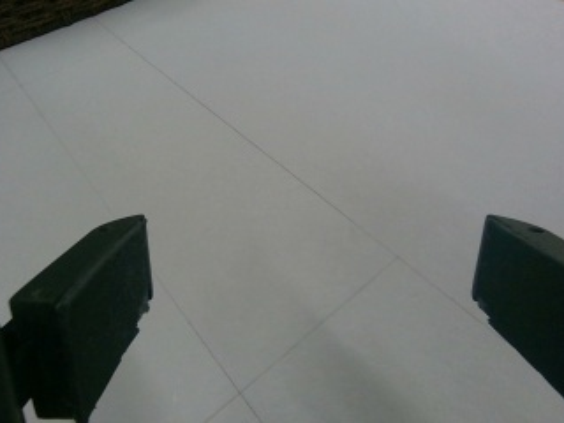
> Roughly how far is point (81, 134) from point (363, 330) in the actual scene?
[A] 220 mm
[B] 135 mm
[A]
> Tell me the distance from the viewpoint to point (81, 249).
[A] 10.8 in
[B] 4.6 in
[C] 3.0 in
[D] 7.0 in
[C]
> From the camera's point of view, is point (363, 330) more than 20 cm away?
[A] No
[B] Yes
[A]
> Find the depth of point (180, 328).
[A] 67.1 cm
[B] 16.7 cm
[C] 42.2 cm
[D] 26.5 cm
[B]
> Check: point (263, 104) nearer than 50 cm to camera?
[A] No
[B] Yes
[B]
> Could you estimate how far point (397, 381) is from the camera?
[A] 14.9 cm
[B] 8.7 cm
[A]
